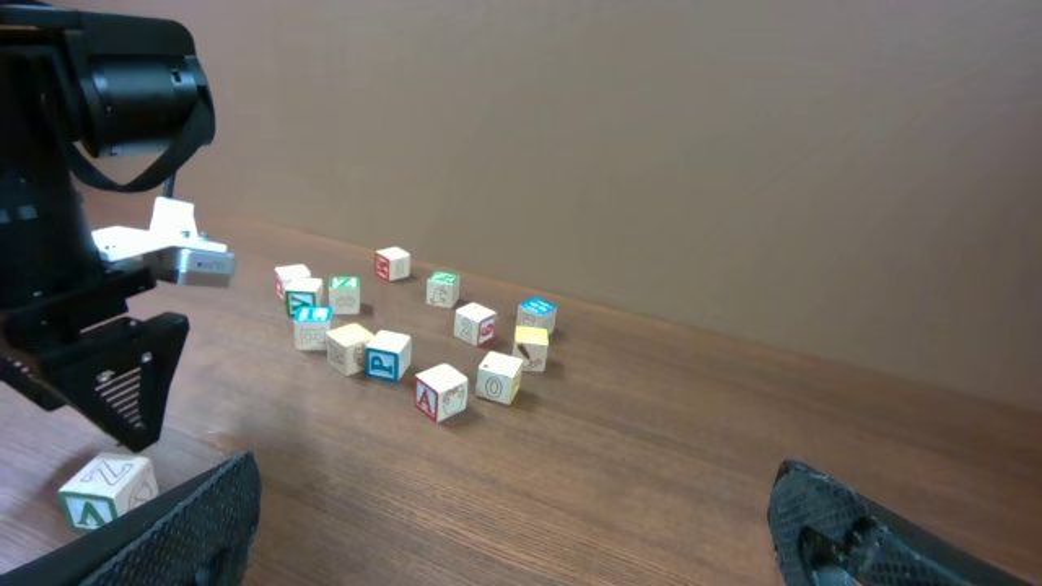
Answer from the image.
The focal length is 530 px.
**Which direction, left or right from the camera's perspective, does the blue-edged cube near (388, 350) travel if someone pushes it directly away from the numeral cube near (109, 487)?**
right

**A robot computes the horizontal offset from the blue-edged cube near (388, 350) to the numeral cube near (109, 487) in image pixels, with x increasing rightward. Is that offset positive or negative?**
negative

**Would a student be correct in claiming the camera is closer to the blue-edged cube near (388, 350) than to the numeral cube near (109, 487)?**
no

